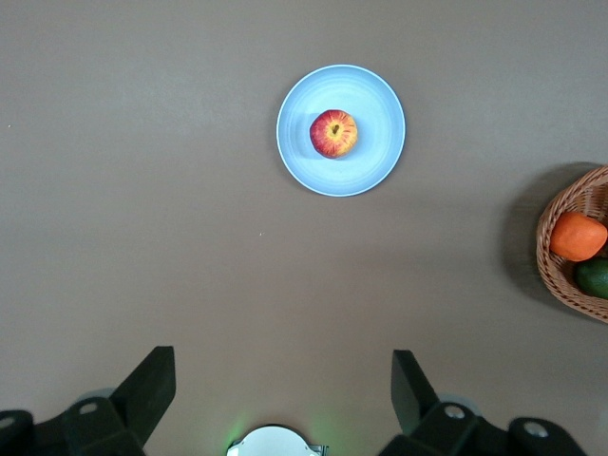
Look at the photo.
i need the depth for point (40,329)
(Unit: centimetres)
Approximately 69.6 cm
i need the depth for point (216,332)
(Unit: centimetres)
Approximately 68.6 cm
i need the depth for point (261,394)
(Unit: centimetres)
Approximately 71.4 cm
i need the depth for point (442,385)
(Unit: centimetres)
Approximately 69.6 cm
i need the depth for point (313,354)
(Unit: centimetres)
Approximately 69.1 cm
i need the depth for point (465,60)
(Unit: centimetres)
Approximately 56.5 cm
